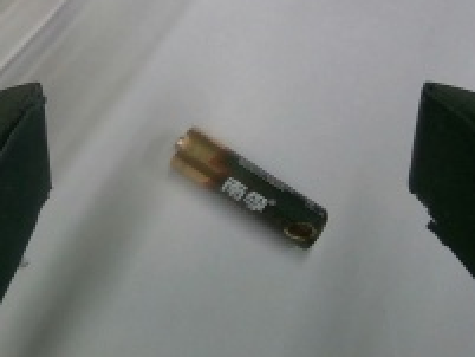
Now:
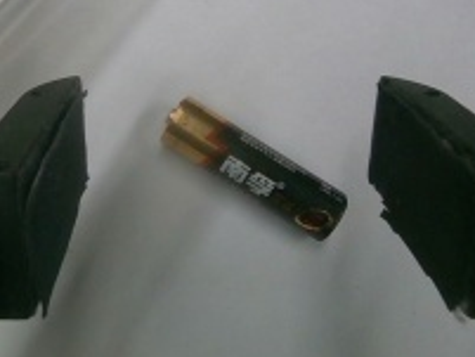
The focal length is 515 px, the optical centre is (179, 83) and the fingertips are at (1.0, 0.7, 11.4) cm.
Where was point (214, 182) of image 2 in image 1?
[215, 200]
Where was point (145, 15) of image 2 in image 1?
[154, 53]
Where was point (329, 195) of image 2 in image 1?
[313, 210]
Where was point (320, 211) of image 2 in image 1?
[305, 224]
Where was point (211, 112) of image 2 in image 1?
[213, 139]
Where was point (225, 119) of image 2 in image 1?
[225, 145]
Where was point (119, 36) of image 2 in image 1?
[131, 72]
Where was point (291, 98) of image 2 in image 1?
[281, 126]
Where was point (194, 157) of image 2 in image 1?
[199, 178]
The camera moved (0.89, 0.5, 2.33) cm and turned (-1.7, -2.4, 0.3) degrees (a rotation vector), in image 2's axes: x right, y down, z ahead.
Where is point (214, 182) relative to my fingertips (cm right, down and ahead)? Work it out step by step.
Same point in image 1: (215, 200)
Lens distortion: small
Corrected for the turn = (215, 200) rotated by (1.7, 2.4, -0.3) degrees = (237, 184)
Disparity in x = 237 - 214 = 23 px
Pixels from centre = 237 - 179 = 58 px
Depth = (focal length · move right - pixels from centre · move ahead) / disparity = (515 · 0.89 - 58 · 2.33) / 23 = (458.35 - 135.14) / 23 = 323.21 / 23 = 14.1 cm
Right of the camera = (x - centre x) · depth / focal length = (214 - 179) · 14.1 / 515 = 1.0 cm
Down from the camera = (y - centre y) · depth / focal length = (182 - 83) · 14.1 / 515 = 2.7 cm
Offset = (right, down, depth) - fingertips = (1.0, 2.7, 14.1) - (1.0, 0.7, 11.4) = (0.0, 2.0, 2.7) cm
If I closed now, would that point be between the fingertips? no
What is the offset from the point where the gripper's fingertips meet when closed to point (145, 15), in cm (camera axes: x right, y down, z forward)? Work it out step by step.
Same point in image 1: (154, 53)
Lens distortion: small
Corrected for the turn = (154, 53) rotated by (1.7, 2.4, -0.3) degrees = (175, 38)
Disparity in x = 175 - 145 = 30 px
Pixels from centre = 175 - 179 = -4 px
Depth = (focal length · move right - pixels from centre · move ahead) / disparity = (515 · 0.89 - (-4) · 2.33) / 30 = (458.35 - (-9.32)) / 30 = 467.67 / 30 = 15.6 cm
Right of the camera = (x - centre x) · depth / focal length = (145 - 179) · 15.6 / 515 = -1.0 cm
Down from the camera = (y - centre y) · depth / focal length = (15 - 83) · 15.6 / 515 = -2.1 cm
Offset = (right, down, depth) - fingertips = (-1.0, -2.1, 15.6) - (1.0, 0.7, 11.4) = (-2.0, -2.8, 4.2) cm
If I closed now, would that point be between the fingertips? no
